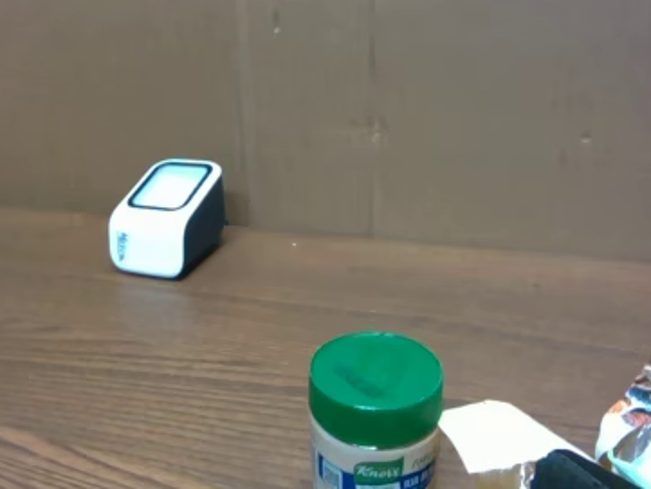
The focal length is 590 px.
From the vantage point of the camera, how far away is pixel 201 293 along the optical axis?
21.38 inches

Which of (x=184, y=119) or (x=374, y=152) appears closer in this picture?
(x=374, y=152)

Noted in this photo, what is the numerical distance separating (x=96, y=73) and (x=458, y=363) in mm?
539

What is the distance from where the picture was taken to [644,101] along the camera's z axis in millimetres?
533

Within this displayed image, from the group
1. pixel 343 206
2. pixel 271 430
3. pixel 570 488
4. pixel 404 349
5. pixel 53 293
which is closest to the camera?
pixel 570 488

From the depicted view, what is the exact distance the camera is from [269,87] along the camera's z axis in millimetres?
622

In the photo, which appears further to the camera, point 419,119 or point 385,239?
point 385,239

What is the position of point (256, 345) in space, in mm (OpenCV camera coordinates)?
(-55, 80, 460)

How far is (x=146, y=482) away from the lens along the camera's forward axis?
327 mm

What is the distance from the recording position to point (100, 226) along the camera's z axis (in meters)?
0.72

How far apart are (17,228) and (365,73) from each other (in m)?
0.48

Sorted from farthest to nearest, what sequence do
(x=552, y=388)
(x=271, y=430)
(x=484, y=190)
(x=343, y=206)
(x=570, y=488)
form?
(x=343, y=206), (x=484, y=190), (x=552, y=388), (x=271, y=430), (x=570, y=488)

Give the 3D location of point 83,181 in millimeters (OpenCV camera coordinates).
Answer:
(-328, -86, 763)

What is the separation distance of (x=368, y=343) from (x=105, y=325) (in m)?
0.28

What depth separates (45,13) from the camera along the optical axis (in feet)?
2.23

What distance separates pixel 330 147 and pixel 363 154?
0.116 ft

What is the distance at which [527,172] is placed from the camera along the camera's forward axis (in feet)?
1.91

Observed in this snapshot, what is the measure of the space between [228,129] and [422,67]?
0.726 ft

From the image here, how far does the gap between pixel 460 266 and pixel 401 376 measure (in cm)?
31.5

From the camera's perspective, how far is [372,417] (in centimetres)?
26.8

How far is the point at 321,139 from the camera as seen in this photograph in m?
0.63

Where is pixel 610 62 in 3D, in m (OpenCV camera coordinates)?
(0.238, -0.153, 0.529)

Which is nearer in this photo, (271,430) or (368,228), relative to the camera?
(271,430)
